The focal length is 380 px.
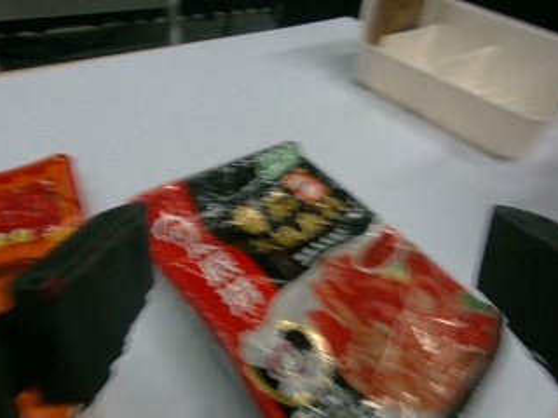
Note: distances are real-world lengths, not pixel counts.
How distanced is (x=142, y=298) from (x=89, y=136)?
28.2cm

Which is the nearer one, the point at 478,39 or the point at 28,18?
the point at 478,39

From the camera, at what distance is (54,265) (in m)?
0.062

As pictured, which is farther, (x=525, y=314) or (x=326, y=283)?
(x=326, y=283)

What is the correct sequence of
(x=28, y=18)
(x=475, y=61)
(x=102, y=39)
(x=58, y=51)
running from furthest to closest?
1. (x=102, y=39)
2. (x=58, y=51)
3. (x=28, y=18)
4. (x=475, y=61)

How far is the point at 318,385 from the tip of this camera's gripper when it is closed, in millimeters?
85

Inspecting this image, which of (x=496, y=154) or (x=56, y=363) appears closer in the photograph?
(x=56, y=363)

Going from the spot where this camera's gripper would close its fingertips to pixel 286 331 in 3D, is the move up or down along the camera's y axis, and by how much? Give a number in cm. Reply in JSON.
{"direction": "down", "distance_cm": 5.1}

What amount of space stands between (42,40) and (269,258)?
211.9 centimetres

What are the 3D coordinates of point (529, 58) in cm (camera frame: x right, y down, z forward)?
(28.4, -17.1, 42.5)

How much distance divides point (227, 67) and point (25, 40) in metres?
1.857

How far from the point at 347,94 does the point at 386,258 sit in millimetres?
272

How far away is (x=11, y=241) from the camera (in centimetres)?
22.0

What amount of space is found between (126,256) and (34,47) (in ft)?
7.046

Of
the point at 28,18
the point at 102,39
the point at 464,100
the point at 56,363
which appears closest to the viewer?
the point at 56,363

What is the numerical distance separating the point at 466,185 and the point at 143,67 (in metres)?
0.360

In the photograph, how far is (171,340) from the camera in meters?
0.201

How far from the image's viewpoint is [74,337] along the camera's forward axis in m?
0.061

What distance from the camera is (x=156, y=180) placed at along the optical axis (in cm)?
29.1

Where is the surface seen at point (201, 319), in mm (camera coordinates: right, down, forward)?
(-38, 54, 183)

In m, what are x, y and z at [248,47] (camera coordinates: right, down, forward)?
(-0.041, -0.216, 0.506)

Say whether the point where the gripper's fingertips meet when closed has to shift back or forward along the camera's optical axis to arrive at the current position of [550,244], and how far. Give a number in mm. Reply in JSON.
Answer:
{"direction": "back", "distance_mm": 43}

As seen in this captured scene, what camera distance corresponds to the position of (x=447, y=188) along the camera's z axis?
33.3cm

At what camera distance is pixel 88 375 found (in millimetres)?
64

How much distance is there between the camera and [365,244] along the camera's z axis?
23.6 centimetres

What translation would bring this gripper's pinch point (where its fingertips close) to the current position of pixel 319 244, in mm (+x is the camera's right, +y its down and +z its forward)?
(16, 15, 126)

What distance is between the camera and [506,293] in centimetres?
8.1
